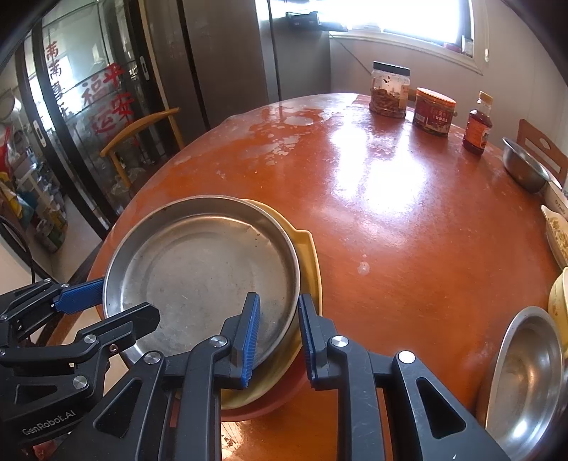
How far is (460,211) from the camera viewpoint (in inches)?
8.27

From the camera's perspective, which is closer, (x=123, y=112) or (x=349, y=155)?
(x=349, y=155)

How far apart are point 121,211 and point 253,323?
5.569 ft

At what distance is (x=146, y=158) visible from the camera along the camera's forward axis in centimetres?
136.2

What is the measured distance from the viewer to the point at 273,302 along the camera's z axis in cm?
13.6

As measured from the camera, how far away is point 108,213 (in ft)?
4.068

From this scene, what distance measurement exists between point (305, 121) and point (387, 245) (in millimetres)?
330

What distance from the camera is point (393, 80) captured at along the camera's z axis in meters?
0.345

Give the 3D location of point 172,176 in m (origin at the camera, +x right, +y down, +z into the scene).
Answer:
(-0.169, -0.103, 0.304)

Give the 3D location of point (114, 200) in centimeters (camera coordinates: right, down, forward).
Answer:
(-118.4, -30.0, 121.6)

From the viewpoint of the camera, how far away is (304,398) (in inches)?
4.66

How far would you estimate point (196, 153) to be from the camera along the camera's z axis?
1.140 ft

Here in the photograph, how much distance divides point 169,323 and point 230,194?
0.561 ft

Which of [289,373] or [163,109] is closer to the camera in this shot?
[289,373]

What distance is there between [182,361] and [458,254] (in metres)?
0.249

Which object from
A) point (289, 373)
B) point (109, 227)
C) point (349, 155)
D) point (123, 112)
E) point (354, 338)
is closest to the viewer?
point (289, 373)

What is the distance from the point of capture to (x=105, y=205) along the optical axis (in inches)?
46.82
